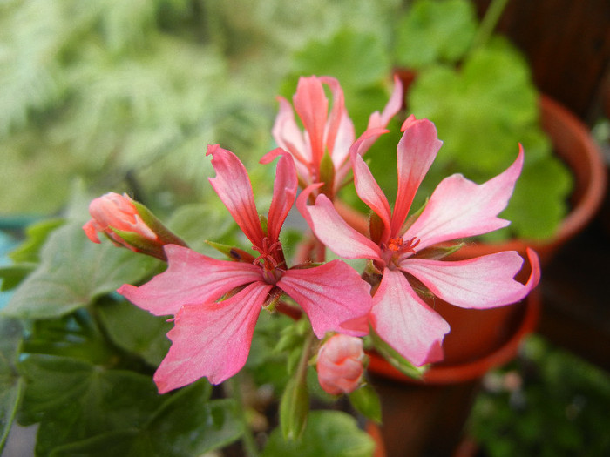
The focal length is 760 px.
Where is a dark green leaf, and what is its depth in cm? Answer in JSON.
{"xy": [82, 399], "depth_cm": 15.6}
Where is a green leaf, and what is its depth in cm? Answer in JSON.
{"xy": [119, 413], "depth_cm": 15.6}
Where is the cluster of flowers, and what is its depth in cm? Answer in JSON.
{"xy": [317, 282], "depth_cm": 13.2}
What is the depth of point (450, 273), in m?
0.137
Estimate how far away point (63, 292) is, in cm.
15.9
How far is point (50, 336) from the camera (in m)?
0.170
